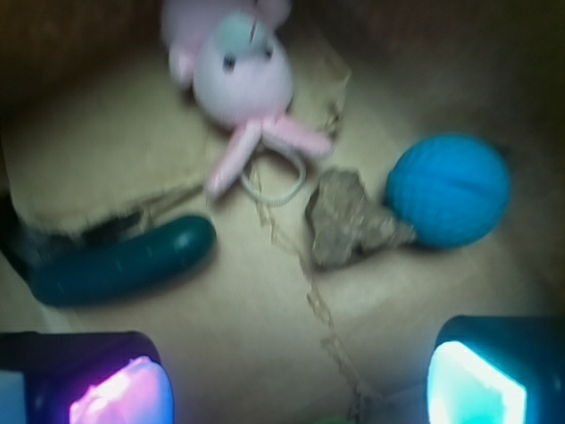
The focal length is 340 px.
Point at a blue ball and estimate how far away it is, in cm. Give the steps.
Position in the image: (448, 184)
Edge pixels: (415, 144), (487, 233)
Apparent span = √((487 - 415)² + (233 - 144)²) = 114 px
Physical span ≈ 3.8 cm
Distance from the camera = focal length · physical span / apparent span = 340 · 3.8 / 114 = 11.3 cm
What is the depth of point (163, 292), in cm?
13.9
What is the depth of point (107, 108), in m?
0.152
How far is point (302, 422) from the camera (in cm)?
13.0
